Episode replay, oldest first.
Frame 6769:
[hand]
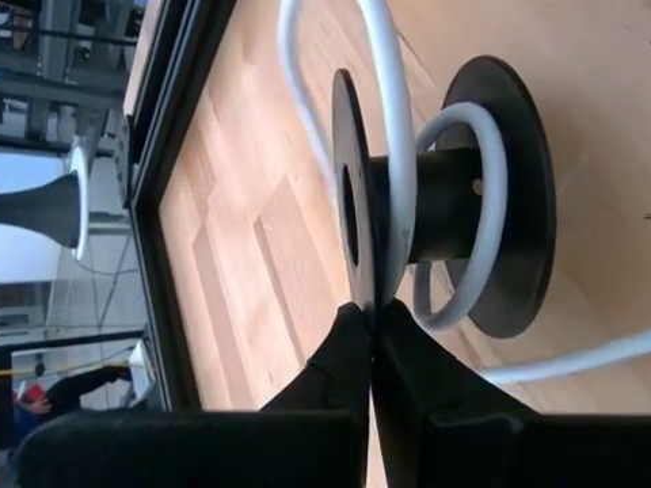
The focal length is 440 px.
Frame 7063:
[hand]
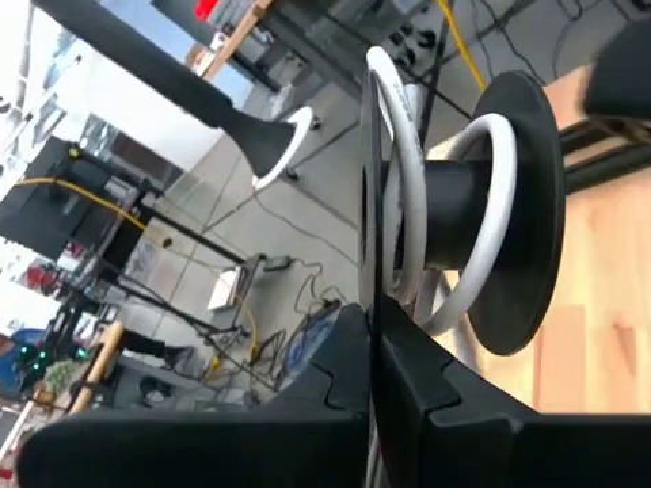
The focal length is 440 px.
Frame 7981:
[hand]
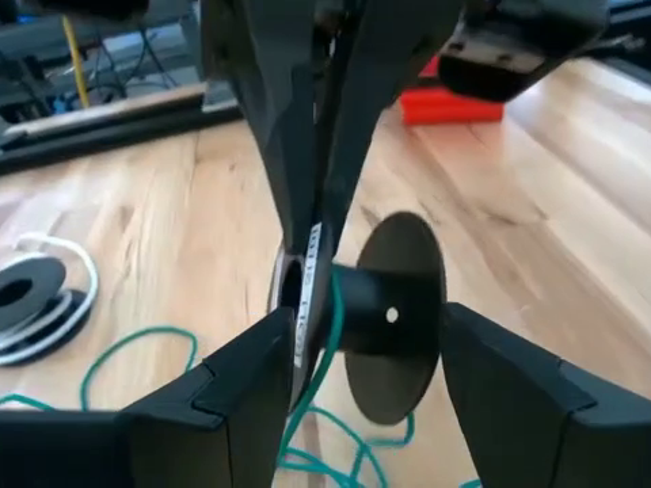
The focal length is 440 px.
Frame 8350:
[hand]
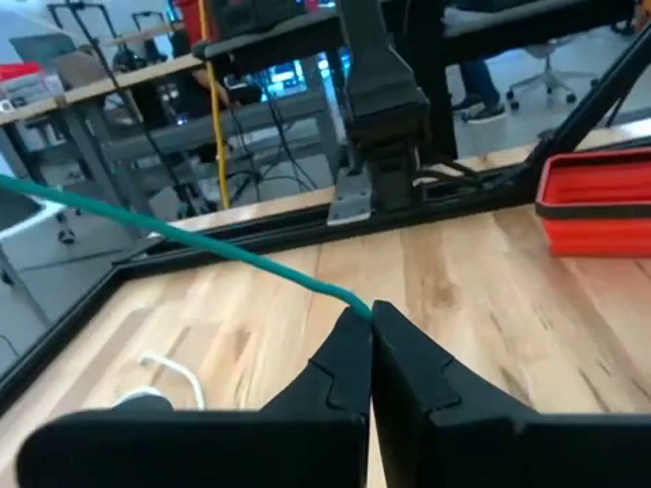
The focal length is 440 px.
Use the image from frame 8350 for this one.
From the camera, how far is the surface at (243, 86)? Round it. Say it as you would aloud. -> One hundred centimetres
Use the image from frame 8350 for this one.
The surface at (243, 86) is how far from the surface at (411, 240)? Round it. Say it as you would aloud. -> Seventy centimetres
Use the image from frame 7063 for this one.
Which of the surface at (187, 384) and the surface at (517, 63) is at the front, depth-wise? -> The surface at (517, 63)
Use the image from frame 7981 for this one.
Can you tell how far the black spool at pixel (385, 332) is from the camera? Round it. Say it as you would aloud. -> Thirteen centimetres
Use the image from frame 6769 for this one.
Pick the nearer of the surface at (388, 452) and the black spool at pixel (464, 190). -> The surface at (388, 452)
